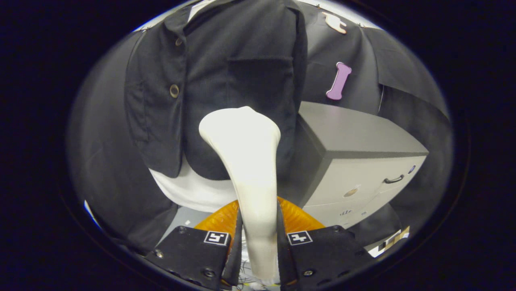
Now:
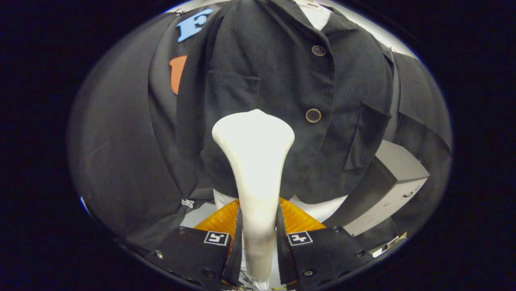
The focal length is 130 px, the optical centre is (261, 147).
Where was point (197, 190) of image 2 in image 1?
hidden
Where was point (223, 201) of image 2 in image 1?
[155, 176]
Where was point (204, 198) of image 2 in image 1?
hidden
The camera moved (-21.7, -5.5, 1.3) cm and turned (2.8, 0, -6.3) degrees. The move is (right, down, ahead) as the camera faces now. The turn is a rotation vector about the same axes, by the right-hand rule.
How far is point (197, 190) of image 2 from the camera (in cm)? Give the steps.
In image 1: hidden, so can't triangulate
Depth by eye ≈ 106.9 cm
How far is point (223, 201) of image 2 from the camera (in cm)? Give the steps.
In image 1: (155, 176)
Lens distortion: too large to triangulate
Depth by eye ≈ 23.5 cm
